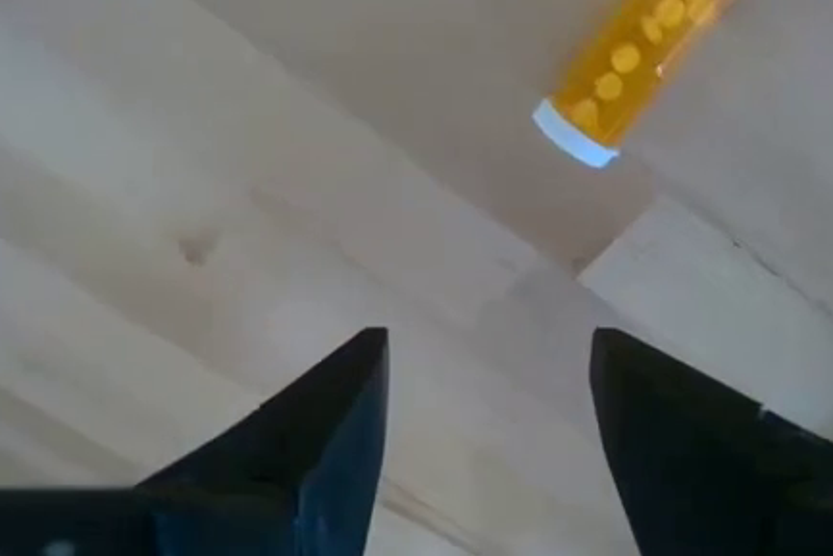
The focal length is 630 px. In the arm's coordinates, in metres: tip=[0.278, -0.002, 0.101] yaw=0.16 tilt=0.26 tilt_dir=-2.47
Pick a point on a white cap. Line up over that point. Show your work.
White cap: at (591, 152)
Spot straight below the gripper: (547, 149)
Offset right in the image ≈ 0.014 m
Offset up in the image ≈ 0.002 m
Image right, in the arm's axes = (cos(yaw), sin(yaw)) = (cos(0.16), sin(0.16)) = (0.987, 0.159)
Image up, in the arm's axes = (-sin(yaw), cos(yaw)) = (-0.159, 0.987)
Move = offset right × image right + offset up × image up = 0.014 × (0.987, 0.159) + 0.002 × (-0.159, 0.987) = (0.013, 0.004) m
New position = tip + move = (0.278, -0.002) + (0.013, 0.004) = (0.291, 0.002) m
Length of the move = √(0.013² + 0.004²) = 0.014 m
Lined up already (within 0.02 m)? 0.014 < 0.02, so yes
